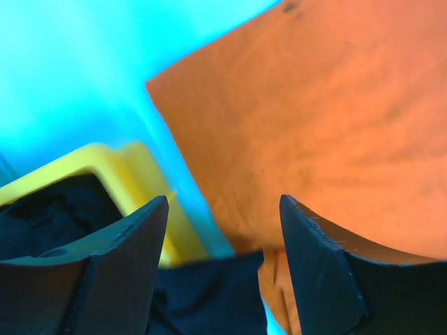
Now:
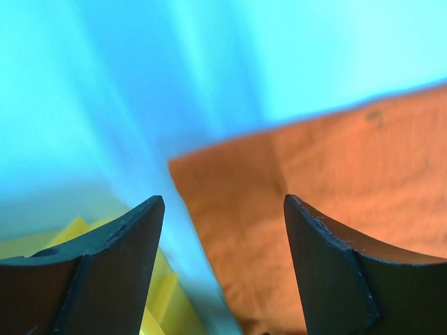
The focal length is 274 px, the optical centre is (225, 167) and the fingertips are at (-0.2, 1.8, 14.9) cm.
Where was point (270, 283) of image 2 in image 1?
[248, 192]
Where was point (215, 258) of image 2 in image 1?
[198, 173]
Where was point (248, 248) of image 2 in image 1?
[223, 158]
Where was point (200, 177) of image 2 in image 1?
[171, 94]
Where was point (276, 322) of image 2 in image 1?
[260, 235]
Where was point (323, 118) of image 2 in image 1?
[252, 19]
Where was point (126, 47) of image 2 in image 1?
out of view
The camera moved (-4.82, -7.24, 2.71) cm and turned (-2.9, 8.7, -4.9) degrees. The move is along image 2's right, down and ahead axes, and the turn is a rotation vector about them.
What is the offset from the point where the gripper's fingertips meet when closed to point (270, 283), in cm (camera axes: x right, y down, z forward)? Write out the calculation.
In image 1: (248, 192)
Lens distortion: small
With the camera's turn undone = (248, 192) rotated by (2.9, -8.7, 4.9) degrees = (205, 178)
Shift in y = 178 - 283 = -105 px
Pixels from centre = 178 - 167 = 11 px
Depth = (focal length * move down - pixels from centre * move ahead) / shift = (274 * (-7.24) - 11 * 2.71) / (-105) = (-1983.76 - 29.81) / (-105) = -2013.57 / (-105) = 19.2 cm
Right of the camera = (x - centre x) * depth / focal length = (270 - 225) * 19.2 / 274 = 3.2 cm
Down from the camera = (y - centre y) * depth / focal length = (283 - 167) * 19.2 / 274 = 8.1 cm
Offset = (right, down, depth) - fingertips = (3.2, 8.1, 19.2) - (-0.2, 1.8, 14.9) = (3.4, 6.3, 4.3) cm
Between the fingers? no
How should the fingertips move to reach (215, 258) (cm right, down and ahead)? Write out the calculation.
In image 1: (198, 173)
Lens distortion: small
With the camera's turn undone = (198, 173) rotated by (2.9, -8.7, 4.9) degrees = (155, 155)
Shift in y = 155 - 258 = -103 px
Pixels from centre = 155 - 167 = -12 px
Depth = (focal length * move down - pixels from centre * move ahead) / shift = (274 * (-7.24) - (-12) * 2.71) / (-103) = (-1983.76 - (-32.52)) / (-103) = -1951.24 / (-103) = 18.9 cm
Right of the camera = (x - centre x) * depth / focal length = (215 - 225) * 18.9 / 274 = -0.7 cm
Down from the camera = (y - centre y) * depth / focal length = (258 - 167) * 18.9 / 274 = 6.3 cm
Offset = (right, down, depth) - fingertips = (-0.7, 6.3, 18.9) - (-0.2, 1.8, 14.9) = (-0.5, 4.5, 4.0) cm
Between the fingers? no
